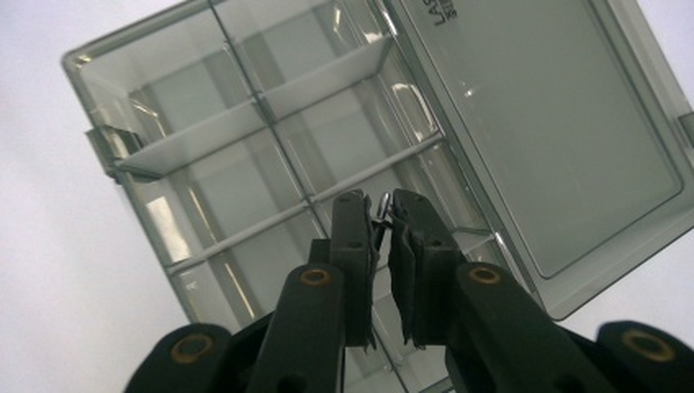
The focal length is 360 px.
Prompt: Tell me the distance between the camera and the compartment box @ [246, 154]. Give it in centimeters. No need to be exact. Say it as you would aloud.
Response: Nineteen centimetres.

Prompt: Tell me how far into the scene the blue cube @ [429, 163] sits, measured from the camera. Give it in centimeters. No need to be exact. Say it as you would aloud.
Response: No blue cube in this image.

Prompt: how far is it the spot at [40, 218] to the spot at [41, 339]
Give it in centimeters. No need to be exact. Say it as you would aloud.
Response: Six centimetres.

